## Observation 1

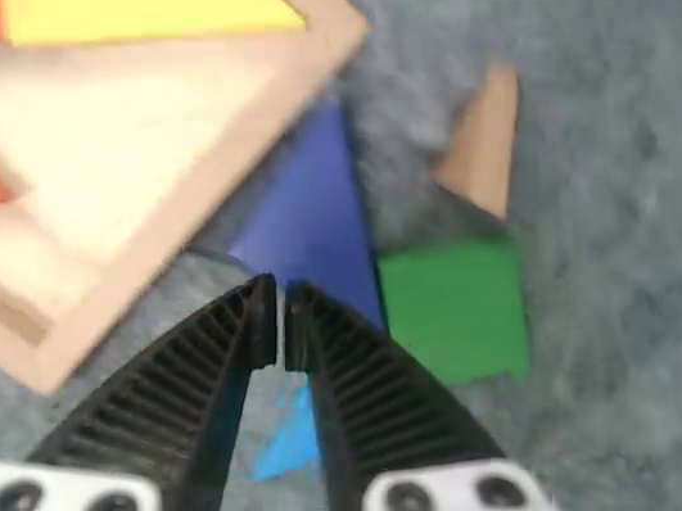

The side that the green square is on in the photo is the right.
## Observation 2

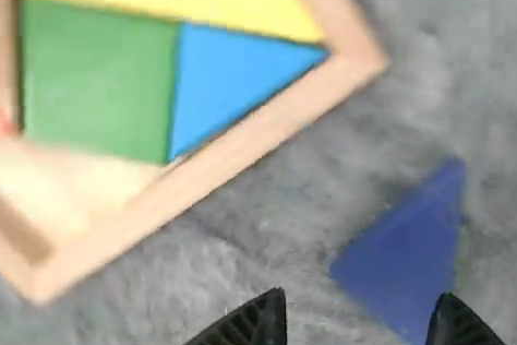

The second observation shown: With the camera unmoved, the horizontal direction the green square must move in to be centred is right.
